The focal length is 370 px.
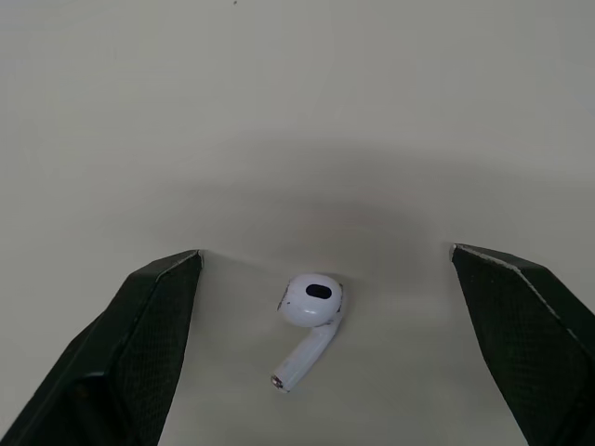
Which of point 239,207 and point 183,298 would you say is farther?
point 239,207

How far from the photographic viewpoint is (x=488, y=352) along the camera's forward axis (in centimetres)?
8.2

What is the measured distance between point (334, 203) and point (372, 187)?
1.3cm

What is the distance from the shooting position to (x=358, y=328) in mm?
104

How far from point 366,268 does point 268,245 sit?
0.099 feet

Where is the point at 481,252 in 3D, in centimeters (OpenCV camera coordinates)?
(4.5, 0.7, 8.9)

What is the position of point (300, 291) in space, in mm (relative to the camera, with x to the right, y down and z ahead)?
(0, 18, 98)

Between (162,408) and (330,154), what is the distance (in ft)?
0.258

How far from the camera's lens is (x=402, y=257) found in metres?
0.109

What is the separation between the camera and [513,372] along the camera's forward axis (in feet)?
0.237

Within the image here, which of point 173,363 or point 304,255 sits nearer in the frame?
point 173,363

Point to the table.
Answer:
(278, 111)

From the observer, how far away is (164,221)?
0.110 metres

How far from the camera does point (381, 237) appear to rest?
0.110 metres

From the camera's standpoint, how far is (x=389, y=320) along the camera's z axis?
10.5cm

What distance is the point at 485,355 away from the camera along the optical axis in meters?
0.084
